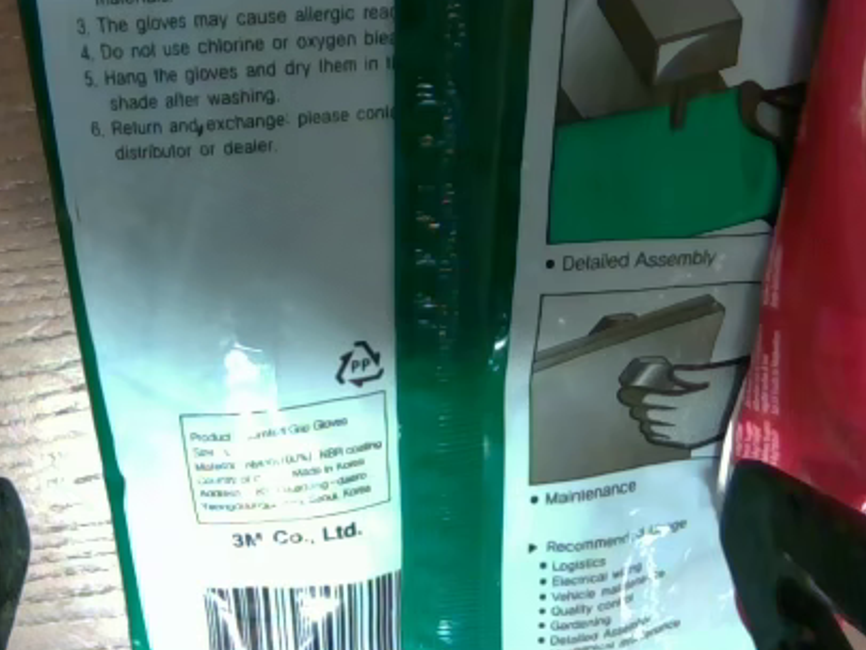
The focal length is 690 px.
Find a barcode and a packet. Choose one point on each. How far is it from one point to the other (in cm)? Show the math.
Barcode: pixel (327, 623), depth: about 13.1 cm
Packet: pixel (207, 3), depth: about 9.3 cm
Offset in the image plane: about 10.4 cm
Depth offset = 13.1 - 9.3 = 3.8 cm
Straight-line distance = sqrt(offset in the image plane^2 + depth offset^2) = sqrt(10.4^2 + 3.8^2) = 11.1 cm
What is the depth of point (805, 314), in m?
0.111
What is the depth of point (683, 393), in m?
0.126
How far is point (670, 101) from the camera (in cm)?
10.3
